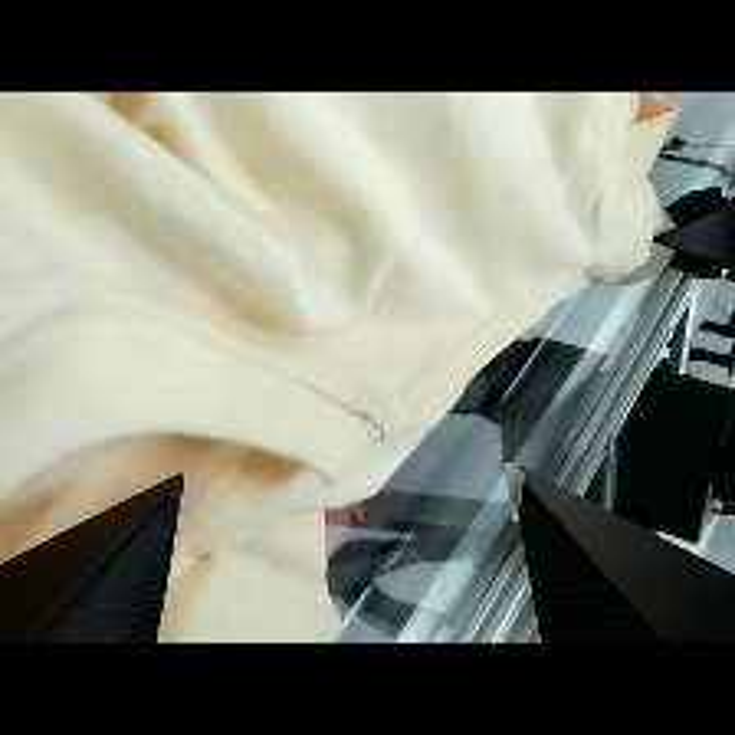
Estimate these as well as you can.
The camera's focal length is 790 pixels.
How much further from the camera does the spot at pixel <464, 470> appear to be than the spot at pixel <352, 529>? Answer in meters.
0.089
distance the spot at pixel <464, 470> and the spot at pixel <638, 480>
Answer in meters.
0.281
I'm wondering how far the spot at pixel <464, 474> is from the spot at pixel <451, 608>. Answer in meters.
0.087
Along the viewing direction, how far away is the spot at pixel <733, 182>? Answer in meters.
0.802
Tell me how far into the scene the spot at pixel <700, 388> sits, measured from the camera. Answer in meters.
0.643
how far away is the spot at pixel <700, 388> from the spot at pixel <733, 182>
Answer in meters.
0.283
